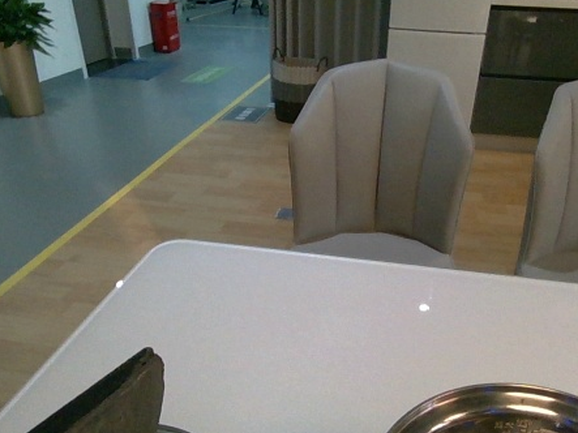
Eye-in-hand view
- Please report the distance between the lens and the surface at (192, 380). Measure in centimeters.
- 60.1 cm
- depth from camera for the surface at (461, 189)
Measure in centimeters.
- 132.9 cm
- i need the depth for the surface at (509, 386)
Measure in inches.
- 14.8 in
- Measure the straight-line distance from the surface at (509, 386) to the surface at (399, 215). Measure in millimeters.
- 1131 mm
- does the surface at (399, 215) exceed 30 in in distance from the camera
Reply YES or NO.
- YES
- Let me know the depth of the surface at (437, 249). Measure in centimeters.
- 141.4 cm
